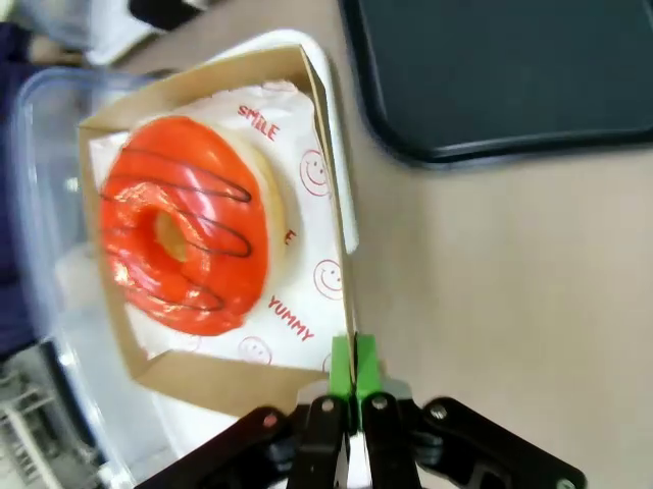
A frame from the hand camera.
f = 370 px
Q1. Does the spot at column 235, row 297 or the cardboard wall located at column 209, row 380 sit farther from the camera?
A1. The cardboard wall located at column 209, row 380, by depth.

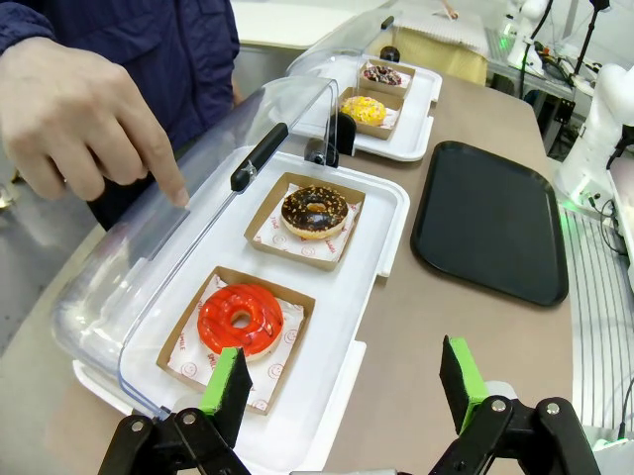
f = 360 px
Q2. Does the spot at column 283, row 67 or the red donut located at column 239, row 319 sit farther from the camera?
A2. The spot at column 283, row 67, by depth.

